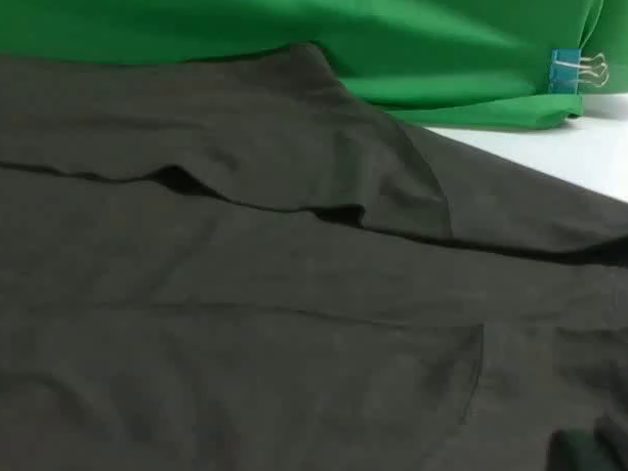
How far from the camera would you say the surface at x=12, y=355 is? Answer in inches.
15.6 in.

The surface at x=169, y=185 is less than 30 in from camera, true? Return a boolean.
True

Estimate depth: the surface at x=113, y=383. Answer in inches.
15.2 in.

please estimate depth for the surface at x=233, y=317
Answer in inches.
17.0 in.

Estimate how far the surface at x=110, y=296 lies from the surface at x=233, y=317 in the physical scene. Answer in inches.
2.4 in.

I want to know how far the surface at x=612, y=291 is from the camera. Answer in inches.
18.5 in.

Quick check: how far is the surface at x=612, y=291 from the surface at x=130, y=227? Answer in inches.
10.0 in.

